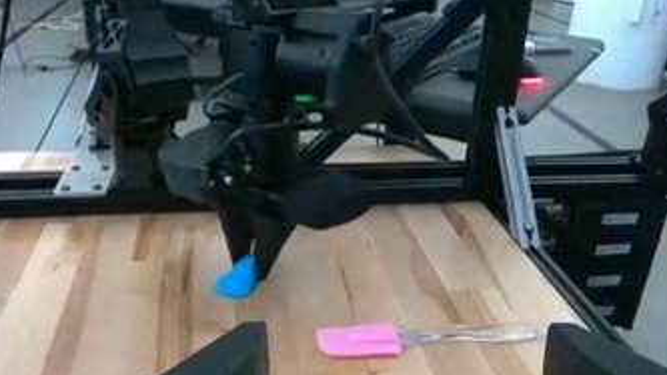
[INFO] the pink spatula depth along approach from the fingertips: 0.327 meters
